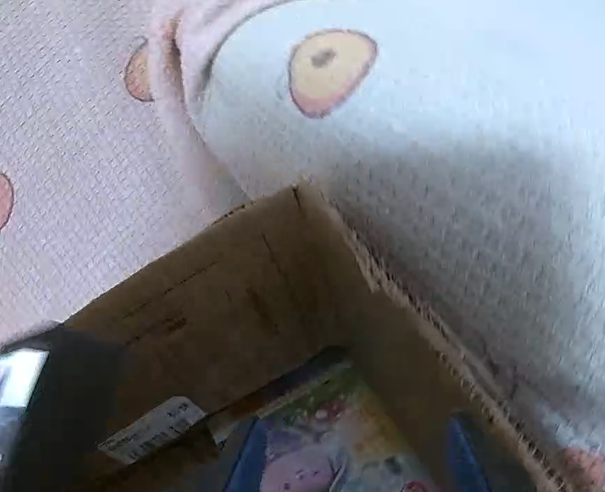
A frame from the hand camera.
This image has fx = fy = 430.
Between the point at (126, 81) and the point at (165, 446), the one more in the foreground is the point at (165, 446).
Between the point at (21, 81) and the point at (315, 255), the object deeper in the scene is the point at (21, 81).
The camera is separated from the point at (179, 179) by 43.6 cm.
